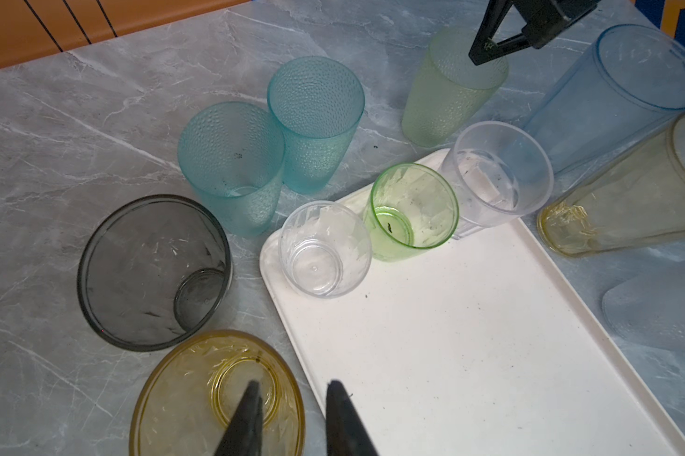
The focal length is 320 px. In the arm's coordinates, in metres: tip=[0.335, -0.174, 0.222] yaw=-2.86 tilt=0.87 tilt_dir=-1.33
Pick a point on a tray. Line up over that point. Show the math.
Tray: at (511, 411)
Spot straight below the gripper: (286, 387)
Error right in the image ~ 0.206 m
Error up in the image ~ -0.028 m
Image right, in the arm's axes = (cos(yaw), sin(yaw)) = (cos(-2.86), sin(-2.86)) = (-0.961, -0.278)
Image up, in the arm's axes = (-sin(yaw), cos(yaw)) = (0.278, -0.961)
Move = error right * image right + error up * image up = 0.206 * (-0.961, -0.278) + (-0.028) * (0.278, -0.961) = (-0.206, -0.030) m
New position = tip + move = (0.335, -0.174) + (-0.206, -0.030) = (0.129, -0.204) m
Length of the move = sqrt((-0.206)**2 + (-0.030)**2) = 0.208 m
Already lined up (within 0.02 m)? 0.208 >= 0.02, so no
